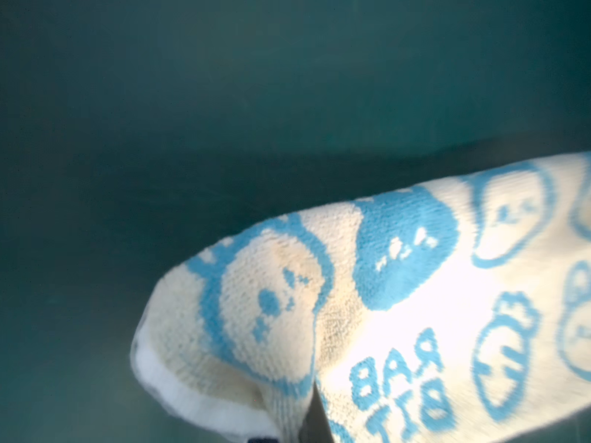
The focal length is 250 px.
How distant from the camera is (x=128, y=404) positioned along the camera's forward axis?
0.378 ft

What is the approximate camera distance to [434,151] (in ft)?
0.391

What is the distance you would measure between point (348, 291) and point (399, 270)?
2.2 cm

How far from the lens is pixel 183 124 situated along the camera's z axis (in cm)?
10.2

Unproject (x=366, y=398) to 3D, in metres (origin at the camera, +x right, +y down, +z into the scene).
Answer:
(0.032, 0.075, 0.111)

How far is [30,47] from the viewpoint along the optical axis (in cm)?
9.0

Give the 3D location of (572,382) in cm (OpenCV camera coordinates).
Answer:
(14.1, 7.6, 12.8)

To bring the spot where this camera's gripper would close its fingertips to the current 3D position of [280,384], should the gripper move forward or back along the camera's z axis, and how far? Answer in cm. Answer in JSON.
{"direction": "back", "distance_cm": 1.8}

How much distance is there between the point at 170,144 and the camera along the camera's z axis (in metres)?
0.102

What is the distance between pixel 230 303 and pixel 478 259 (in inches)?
4.11

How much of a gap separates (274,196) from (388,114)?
0.062 m

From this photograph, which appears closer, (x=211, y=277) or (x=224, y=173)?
(x=211, y=277)

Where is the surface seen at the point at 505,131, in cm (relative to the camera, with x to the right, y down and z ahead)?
(10.0, -4.0, 12.3)

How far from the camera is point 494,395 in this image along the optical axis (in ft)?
0.416

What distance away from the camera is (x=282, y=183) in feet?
0.367

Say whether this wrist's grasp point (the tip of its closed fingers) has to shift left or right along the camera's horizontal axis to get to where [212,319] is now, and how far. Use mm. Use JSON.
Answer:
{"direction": "left", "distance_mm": 22}

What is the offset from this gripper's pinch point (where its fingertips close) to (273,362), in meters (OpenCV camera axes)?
(-0.003, -0.013, -0.017)

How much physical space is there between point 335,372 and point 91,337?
0.361ft

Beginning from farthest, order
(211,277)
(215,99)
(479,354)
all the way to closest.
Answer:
(479,354) > (215,99) > (211,277)

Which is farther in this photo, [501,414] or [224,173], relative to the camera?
[501,414]

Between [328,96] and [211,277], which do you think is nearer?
[211,277]

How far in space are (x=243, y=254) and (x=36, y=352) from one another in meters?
0.110

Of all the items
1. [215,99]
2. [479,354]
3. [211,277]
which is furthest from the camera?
[479,354]

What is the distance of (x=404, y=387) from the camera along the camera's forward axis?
0.115m

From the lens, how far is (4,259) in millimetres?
98

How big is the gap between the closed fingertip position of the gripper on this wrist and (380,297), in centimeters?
4.6

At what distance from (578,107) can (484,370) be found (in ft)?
0.427
